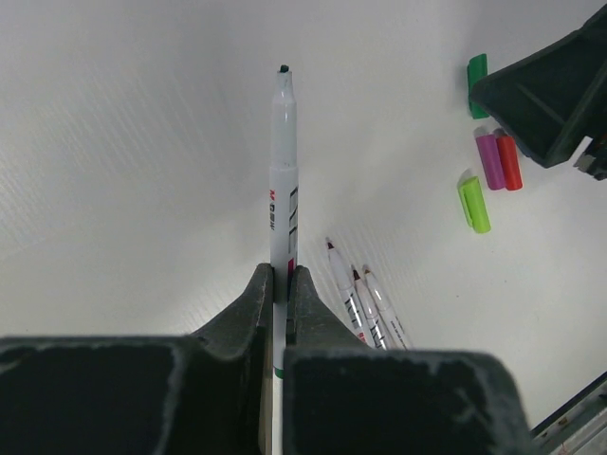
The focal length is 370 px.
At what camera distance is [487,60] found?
25.4 centimetres

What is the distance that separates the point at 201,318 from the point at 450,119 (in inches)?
8.47

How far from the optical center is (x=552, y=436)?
34.2 centimetres

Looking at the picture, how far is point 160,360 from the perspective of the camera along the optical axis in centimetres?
3.3

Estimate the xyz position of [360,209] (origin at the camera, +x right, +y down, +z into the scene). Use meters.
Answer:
(0.039, -0.013, 0.250)

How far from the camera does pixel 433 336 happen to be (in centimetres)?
28.1

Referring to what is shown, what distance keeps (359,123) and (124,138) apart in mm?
142

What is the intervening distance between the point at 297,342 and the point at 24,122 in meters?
0.198

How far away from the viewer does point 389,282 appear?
0.864 feet

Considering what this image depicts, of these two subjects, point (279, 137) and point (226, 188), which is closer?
point (279, 137)

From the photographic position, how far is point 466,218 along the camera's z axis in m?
0.276

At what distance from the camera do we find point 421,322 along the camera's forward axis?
276 millimetres

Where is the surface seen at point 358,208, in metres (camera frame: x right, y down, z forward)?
(0.037, -0.015, 0.249)

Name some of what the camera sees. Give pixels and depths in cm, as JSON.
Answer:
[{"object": "green-tipped pen", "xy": [284, 171], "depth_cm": 12.2}]

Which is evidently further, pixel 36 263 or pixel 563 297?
pixel 563 297

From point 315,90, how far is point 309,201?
2.72 inches

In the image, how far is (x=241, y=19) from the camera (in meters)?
0.213

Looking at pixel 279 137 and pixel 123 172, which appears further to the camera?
pixel 123 172
